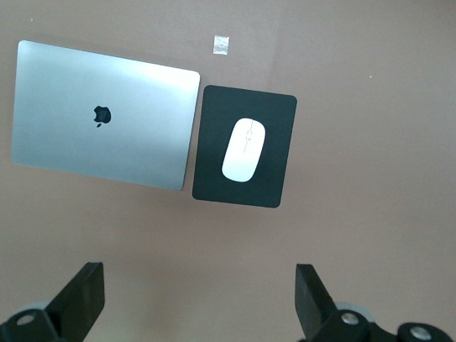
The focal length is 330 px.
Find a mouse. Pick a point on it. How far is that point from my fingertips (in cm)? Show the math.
Where the fingertips would meet: pixel (200, 271), depth ≈ 16.4 cm
Mouse: pixel (241, 159), depth ≈ 58.2 cm
Forward = object depth - fingertip depth = 58.2 - 16.4 = 41.8 cm
Right of the fingertips ≈ 4.7 cm
Down from the fingertips ≈ -4.3 cm
Total distance = √(forward² + right² + down²) = √(41.8² + 4.7² + (-4.3)²) = 42.3 cm
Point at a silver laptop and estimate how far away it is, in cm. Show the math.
Location: (99, 115)
Edges: (14, 101), (190, 130)
Span in the image = √((190 - 14)² + (130 - 101)²) = 178 px
True span ≈ 30.5 cm
Depth = focal length · true span / span in the image = 330 · 30.5 / 178 = 56.5 cm
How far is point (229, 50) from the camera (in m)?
0.55
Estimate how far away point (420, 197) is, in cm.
60.7
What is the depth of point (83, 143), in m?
0.57
